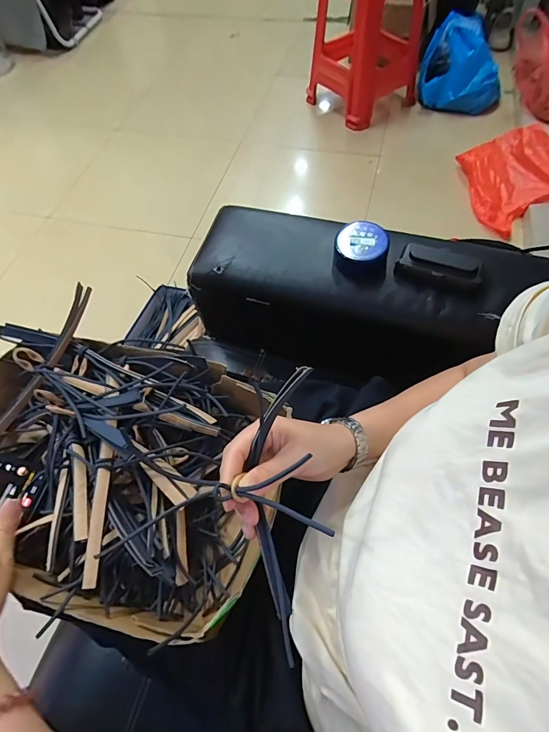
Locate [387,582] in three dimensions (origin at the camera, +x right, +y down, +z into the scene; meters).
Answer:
(0.072, 0.137, 0.224)

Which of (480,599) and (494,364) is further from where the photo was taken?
(494,364)

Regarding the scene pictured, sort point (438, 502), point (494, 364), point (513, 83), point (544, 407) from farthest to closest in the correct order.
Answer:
1. point (513, 83)
2. point (494, 364)
3. point (438, 502)
4. point (544, 407)

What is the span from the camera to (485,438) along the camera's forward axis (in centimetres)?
22.9

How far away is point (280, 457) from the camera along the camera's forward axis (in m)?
0.289

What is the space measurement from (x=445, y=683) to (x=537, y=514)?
9.7cm

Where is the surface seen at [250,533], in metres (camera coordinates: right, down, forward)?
(-0.018, 0.132, 0.286)

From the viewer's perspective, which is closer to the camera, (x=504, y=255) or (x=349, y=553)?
(x=349, y=553)

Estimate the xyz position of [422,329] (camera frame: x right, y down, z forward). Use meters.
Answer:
(0.193, -0.046, 0.473)

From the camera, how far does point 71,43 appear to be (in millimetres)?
2129

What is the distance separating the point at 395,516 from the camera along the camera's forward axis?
24.6cm

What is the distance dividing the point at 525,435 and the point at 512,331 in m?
0.116

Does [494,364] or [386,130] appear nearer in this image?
[494,364]

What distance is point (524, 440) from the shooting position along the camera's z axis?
21.0 centimetres

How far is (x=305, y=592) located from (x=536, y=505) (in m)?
0.216

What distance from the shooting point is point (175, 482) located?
1.149 feet

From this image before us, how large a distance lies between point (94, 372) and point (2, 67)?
246.4 centimetres

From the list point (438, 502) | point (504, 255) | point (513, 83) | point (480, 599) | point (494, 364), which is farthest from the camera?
point (513, 83)

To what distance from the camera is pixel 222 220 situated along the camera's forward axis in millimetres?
578

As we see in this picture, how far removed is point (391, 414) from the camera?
0.370 metres

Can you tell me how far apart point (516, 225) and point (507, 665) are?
1.367 metres

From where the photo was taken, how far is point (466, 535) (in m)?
0.211

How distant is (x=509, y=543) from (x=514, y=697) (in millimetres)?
67
